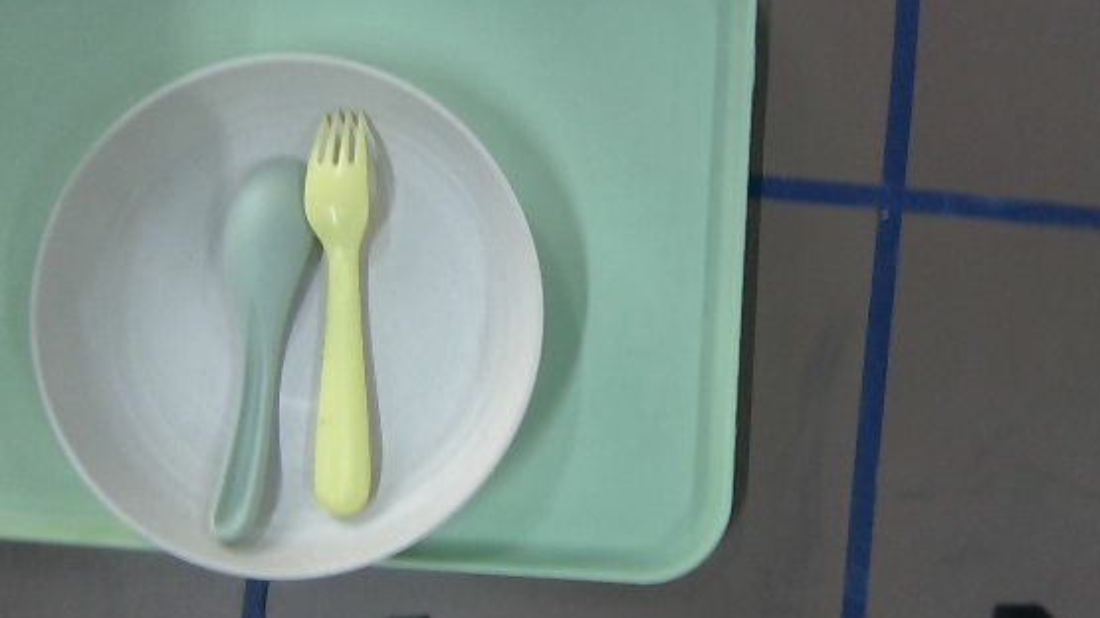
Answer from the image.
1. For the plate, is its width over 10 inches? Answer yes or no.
no
